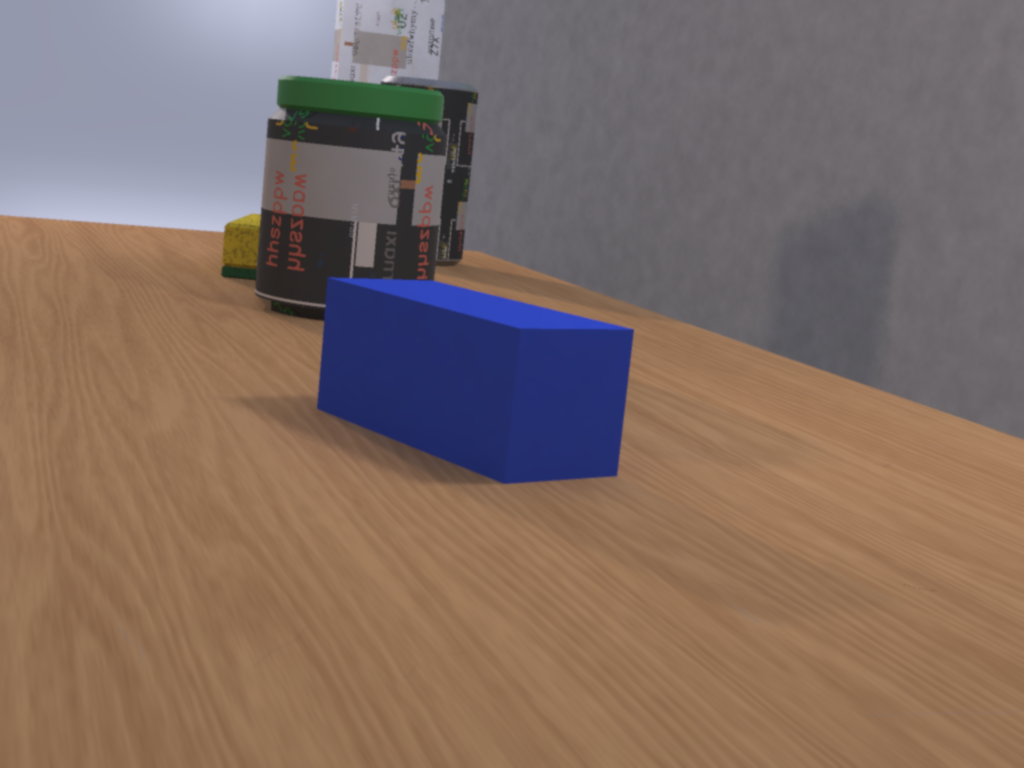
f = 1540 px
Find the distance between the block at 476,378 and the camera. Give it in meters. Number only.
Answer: 0.417
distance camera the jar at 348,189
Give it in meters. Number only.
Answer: 0.680
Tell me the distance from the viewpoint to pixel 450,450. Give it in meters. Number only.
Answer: 0.428
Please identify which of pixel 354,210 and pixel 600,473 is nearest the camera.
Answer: pixel 600,473
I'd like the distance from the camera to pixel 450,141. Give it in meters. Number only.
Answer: 1.013
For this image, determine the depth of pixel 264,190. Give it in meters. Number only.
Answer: 0.707
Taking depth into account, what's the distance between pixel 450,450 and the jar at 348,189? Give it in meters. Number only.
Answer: 0.279
